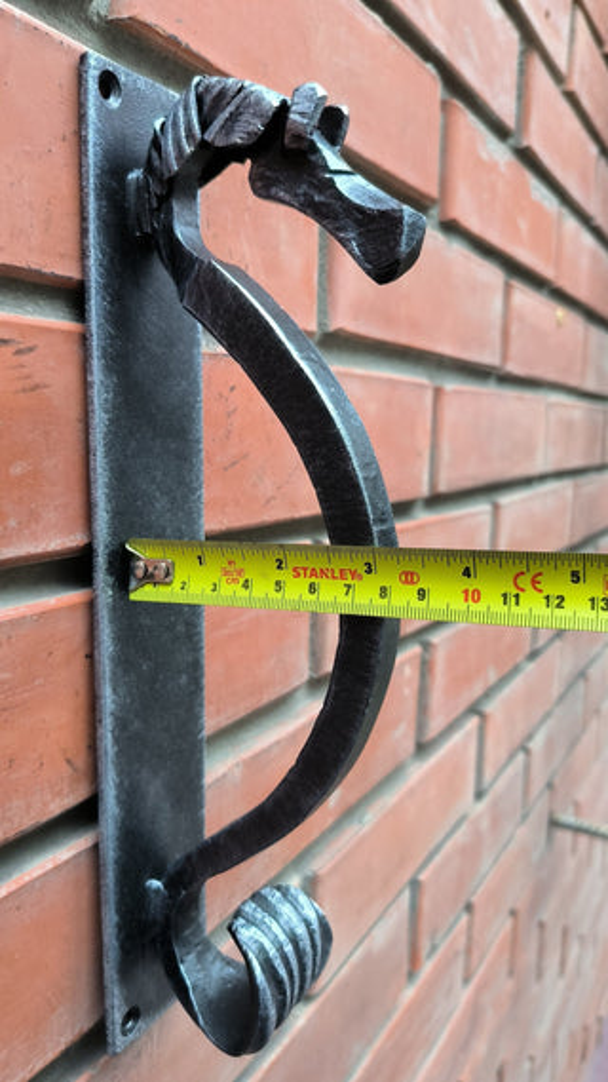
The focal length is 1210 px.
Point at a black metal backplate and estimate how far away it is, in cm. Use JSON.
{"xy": [120, 510], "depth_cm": 37.1}
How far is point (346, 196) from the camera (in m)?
0.31
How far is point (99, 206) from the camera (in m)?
0.36
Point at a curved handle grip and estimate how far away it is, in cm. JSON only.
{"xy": [344, 506], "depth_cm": 33.4}
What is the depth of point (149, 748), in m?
0.39
